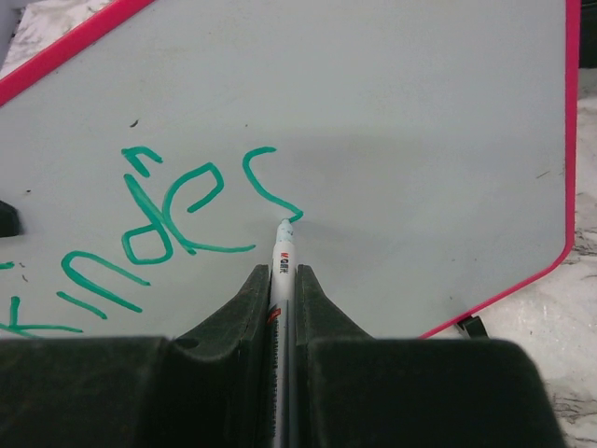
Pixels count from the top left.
So how far away from us is the spot at pixel 450,178 in this picture? Answer: approximately 18.8 centimetres
So how far away from us is the spot at pixel 297,31 in this picture? Answer: approximately 13.1 centimetres
So how far away from us is the spot at pixel 312,261 in this picture? Answer: approximately 20.0 centimetres
So how far away from us is the spot at pixel 32,414 in this picture? Answer: approximately 3.2 centimetres
So how far away from us is the spot at pixel 120,106 in this picture? Answer: approximately 13.3 centimetres
